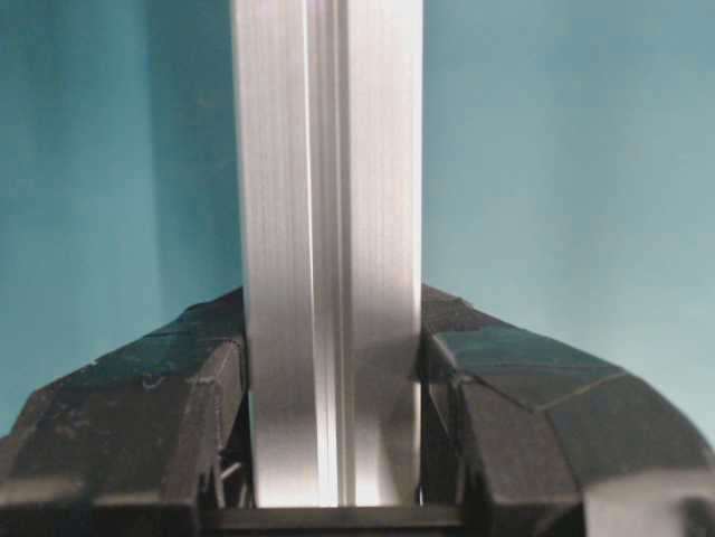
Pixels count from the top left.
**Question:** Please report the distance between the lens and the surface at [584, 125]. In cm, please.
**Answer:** approximately 20.4 cm

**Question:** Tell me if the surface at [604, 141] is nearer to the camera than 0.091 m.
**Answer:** nope

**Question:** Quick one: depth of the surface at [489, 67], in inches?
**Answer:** approximately 7.9 in

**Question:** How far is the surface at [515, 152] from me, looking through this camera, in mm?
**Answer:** approximately 206 mm

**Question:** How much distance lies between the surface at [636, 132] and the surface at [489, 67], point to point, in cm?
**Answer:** approximately 4.6 cm

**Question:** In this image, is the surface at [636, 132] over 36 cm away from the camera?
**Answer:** nope

